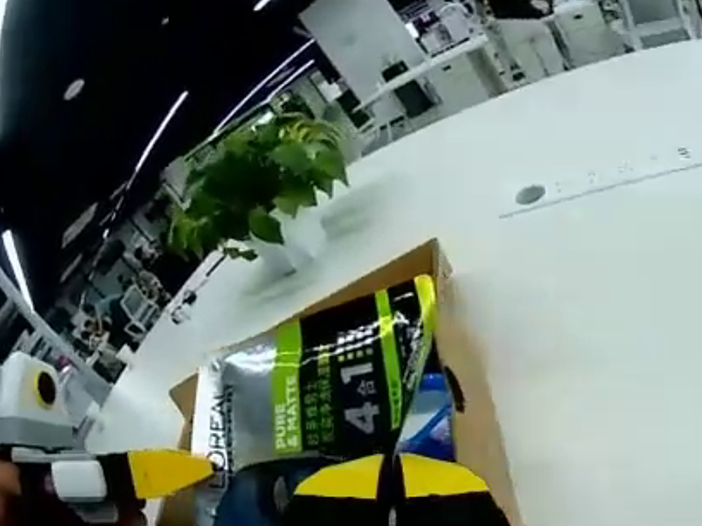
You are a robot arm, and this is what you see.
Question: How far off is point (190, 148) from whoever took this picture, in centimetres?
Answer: Close to 563.6 centimetres.

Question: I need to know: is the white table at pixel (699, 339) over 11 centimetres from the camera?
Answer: Yes

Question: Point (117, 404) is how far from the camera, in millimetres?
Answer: The camera is 1019 millimetres from point (117, 404).

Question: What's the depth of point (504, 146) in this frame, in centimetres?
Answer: The depth is 56.6 centimetres.

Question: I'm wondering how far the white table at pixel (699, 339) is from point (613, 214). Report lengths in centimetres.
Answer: 17.5 centimetres

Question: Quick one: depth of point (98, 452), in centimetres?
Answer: It's 82.5 centimetres away.

